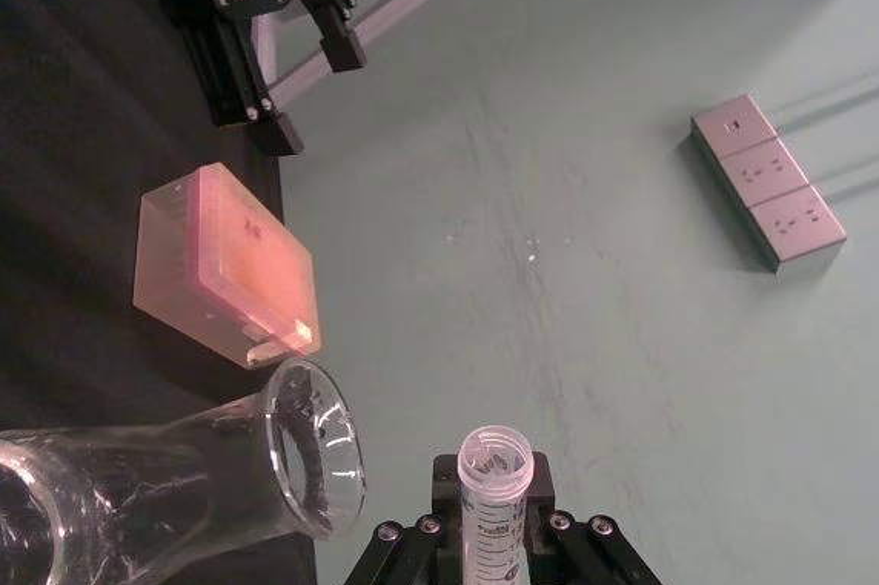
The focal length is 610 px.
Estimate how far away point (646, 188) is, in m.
0.859
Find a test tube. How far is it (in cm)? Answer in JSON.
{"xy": [494, 455], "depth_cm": 14.7}
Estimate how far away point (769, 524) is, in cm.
63.7
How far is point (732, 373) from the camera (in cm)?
71.6
